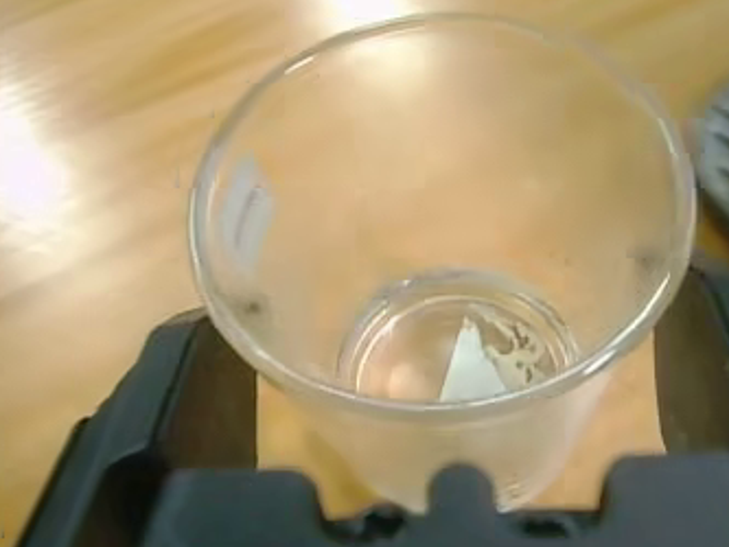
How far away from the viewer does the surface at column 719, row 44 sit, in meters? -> Approximately 0.213 meters.
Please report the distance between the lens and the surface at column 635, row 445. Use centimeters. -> Around 14.9 centimeters.
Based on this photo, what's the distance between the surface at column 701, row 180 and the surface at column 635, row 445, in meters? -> Best guess: 0.069 meters.
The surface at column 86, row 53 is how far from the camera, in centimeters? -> About 24.4 centimeters from the camera.
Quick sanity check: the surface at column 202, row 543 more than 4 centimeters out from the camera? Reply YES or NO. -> YES
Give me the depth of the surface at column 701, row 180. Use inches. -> It's roughly 6.3 inches from the lens.
